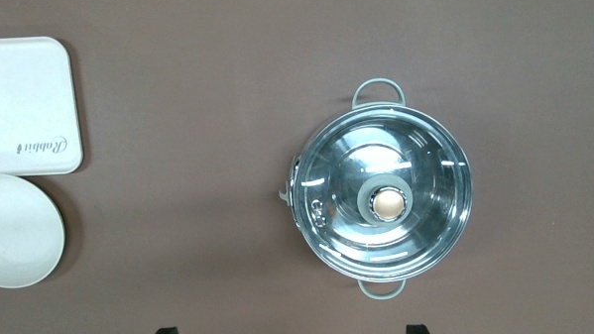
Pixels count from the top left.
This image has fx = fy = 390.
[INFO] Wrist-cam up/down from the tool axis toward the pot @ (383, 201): Up.
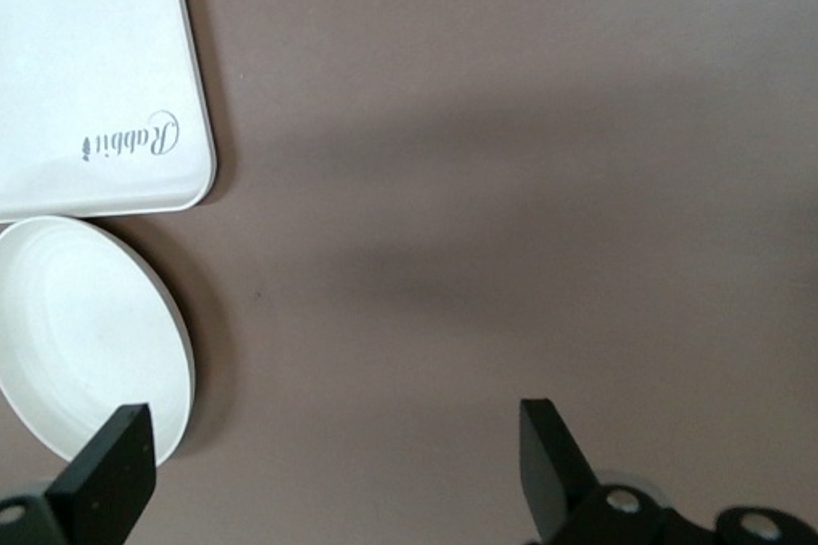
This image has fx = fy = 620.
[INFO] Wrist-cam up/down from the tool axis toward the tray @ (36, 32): Up.
